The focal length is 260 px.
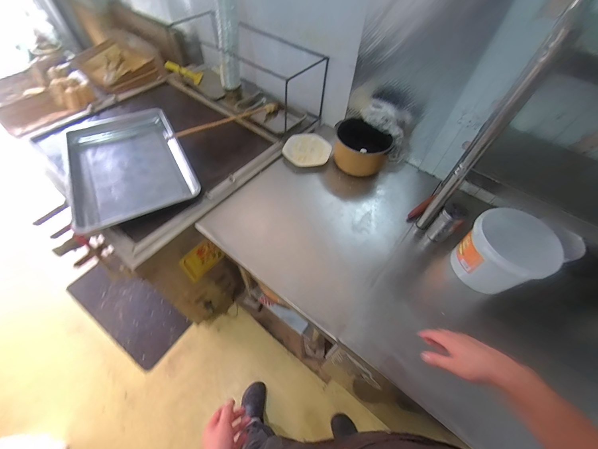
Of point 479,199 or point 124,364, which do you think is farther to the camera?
point 124,364

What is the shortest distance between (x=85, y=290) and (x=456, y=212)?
2.02 meters

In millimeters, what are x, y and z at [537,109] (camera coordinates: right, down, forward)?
(553, -266, 599)

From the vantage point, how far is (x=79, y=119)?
1.14 m

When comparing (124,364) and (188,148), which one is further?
(124,364)

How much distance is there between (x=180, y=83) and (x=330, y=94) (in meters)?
0.78

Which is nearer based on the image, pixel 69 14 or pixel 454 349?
pixel 454 349

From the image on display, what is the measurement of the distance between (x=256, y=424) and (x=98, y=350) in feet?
3.35

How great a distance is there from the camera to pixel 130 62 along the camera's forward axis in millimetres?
1370

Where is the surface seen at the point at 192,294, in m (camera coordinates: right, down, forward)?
(-0.491, 0.322, 1.189)

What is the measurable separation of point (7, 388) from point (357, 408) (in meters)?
1.82

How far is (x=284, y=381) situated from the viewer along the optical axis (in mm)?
1364

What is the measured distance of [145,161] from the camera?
1048 mm

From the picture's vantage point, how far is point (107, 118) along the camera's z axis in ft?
3.83

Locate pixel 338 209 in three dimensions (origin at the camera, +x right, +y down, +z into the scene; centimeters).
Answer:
(14.8, -5.5, 95.9)

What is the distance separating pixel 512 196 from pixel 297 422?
1316 millimetres

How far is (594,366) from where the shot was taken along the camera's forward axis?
0.77m

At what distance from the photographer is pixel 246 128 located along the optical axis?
3.716 ft

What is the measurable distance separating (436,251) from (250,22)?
1.13m

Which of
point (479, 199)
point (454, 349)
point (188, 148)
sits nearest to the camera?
point (454, 349)

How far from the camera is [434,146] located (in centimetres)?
95.2

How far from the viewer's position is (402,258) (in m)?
0.85

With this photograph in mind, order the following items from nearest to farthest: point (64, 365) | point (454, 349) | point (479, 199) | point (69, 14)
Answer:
point (454, 349)
point (479, 199)
point (64, 365)
point (69, 14)
